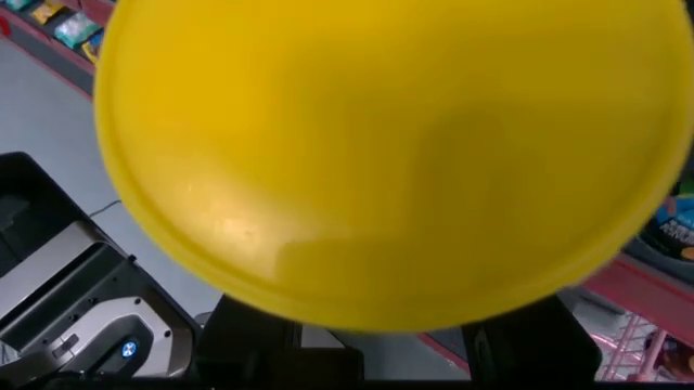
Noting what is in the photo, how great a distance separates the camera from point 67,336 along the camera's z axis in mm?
412

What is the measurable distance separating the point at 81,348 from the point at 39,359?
0.037 metres

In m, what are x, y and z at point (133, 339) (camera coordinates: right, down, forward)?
(-0.234, 0.160, 0.403)

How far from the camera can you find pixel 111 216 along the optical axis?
1.466 m

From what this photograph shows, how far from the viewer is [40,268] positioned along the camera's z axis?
434 mm

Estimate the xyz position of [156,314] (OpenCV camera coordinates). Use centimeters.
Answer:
(-21.3, 13.4, 41.0)

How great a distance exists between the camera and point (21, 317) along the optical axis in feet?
1.364

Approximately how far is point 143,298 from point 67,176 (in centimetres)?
150.7

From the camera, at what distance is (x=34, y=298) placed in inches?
16.65

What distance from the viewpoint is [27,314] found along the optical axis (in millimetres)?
419

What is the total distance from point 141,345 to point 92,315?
0.075 metres

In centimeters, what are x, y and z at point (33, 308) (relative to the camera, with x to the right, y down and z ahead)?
(-36.1, 12.9, 42.1)

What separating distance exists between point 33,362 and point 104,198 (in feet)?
4.299

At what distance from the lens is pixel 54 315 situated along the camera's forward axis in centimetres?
42.6

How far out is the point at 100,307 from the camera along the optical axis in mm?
424

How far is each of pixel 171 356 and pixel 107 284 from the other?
0.473 ft

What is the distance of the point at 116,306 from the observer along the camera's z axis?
0.421 meters

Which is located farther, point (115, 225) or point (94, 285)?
point (115, 225)

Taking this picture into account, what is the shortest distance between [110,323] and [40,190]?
0.721 ft
